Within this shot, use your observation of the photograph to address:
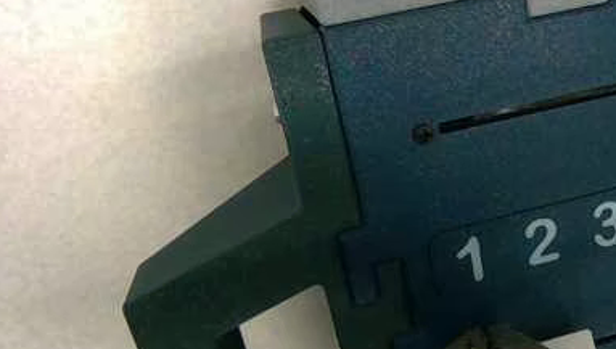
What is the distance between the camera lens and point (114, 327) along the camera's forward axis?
0.759 ft

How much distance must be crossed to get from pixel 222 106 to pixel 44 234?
6.5 cm

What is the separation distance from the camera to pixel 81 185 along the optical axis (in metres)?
0.219

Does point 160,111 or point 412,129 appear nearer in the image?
point 412,129

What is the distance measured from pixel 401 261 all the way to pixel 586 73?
51 millimetres

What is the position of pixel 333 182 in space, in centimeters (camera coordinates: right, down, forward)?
(0.5, 0.2, 13.1)

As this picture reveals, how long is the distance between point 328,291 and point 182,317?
0.091 ft

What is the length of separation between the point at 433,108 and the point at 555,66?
0.081ft

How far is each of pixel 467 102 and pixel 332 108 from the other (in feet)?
0.082

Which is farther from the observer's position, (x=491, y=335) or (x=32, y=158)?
(x=32, y=158)

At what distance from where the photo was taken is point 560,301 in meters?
0.141

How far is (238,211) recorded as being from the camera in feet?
0.497

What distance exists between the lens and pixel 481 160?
0.431 feet

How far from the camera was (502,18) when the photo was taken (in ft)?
0.409

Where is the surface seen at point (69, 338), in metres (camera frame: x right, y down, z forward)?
(-0.073, 0.052, 0.232)

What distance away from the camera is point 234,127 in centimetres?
21.7

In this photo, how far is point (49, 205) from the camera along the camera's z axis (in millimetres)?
220

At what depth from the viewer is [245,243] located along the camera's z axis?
0.133 metres

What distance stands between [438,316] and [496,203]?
0.026 metres

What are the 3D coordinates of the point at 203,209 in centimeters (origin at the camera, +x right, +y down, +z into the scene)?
(-3.1, 1.1, 22.3)

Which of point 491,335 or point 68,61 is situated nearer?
point 491,335
